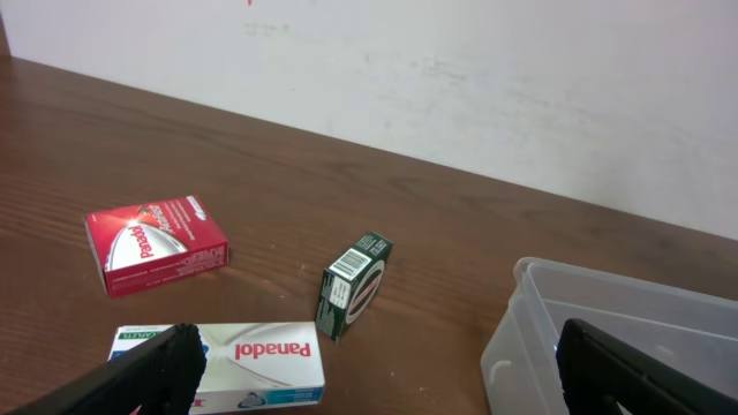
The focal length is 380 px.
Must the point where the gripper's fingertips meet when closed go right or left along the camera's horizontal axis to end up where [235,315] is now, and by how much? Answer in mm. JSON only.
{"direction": "left", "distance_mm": 103}

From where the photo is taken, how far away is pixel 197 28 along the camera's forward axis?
53.0 cm

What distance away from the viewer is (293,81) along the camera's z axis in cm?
56.3

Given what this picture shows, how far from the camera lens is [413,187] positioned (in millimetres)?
532

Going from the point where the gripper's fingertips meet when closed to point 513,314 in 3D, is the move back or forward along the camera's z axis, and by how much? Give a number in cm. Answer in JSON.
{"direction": "forward", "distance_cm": 14.9}

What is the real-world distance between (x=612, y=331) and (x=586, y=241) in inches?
10.81

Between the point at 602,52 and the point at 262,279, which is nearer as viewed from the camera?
the point at 262,279

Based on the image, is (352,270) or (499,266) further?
(499,266)

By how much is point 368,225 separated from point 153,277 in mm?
220

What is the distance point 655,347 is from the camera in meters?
0.295

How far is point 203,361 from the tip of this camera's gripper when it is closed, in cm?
4.4

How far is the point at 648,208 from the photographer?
0.643m

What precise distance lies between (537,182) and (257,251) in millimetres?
485

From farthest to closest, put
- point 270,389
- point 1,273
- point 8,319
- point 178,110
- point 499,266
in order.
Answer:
point 178,110
point 499,266
point 1,273
point 8,319
point 270,389

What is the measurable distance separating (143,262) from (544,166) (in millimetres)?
576

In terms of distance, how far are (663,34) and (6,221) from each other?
2.510ft

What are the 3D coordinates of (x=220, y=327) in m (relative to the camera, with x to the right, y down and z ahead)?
(-0.099, 0.078, 0.245)

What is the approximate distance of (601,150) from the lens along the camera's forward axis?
0.594m

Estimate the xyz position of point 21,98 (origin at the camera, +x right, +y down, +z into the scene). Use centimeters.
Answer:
(-44.9, -14.1, 47.5)

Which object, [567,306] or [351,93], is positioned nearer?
[567,306]

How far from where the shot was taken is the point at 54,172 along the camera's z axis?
1.220 ft

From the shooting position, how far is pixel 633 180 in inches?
24.29

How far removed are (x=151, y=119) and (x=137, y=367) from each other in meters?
0.533

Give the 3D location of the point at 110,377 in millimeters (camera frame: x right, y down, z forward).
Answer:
(-46, 30, 65)

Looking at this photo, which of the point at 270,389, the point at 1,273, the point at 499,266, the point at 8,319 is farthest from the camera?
the point at 499,266

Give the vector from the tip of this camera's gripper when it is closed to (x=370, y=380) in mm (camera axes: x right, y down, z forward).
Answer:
(0, 90, 172)

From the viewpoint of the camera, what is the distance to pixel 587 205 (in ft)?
2.077
